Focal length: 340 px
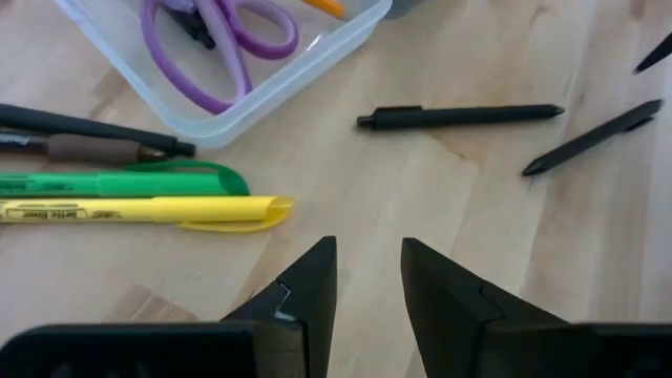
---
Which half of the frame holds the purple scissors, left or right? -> left
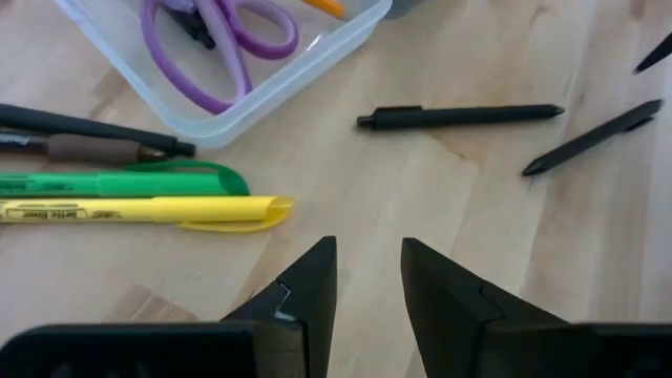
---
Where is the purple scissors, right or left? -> left
